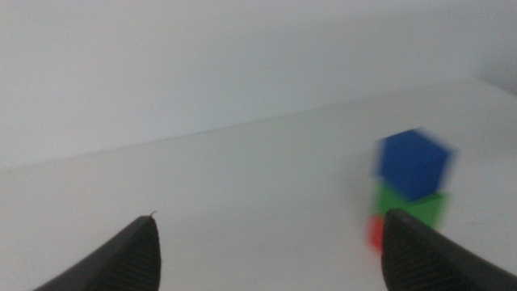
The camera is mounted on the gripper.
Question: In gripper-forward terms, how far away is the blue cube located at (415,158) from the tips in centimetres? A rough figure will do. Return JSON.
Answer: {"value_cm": 22}

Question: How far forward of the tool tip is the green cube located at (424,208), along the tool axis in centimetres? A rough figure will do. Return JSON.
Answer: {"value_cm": 23}

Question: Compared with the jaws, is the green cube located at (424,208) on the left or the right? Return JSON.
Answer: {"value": "right"}

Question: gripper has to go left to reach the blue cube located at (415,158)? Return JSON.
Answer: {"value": false}

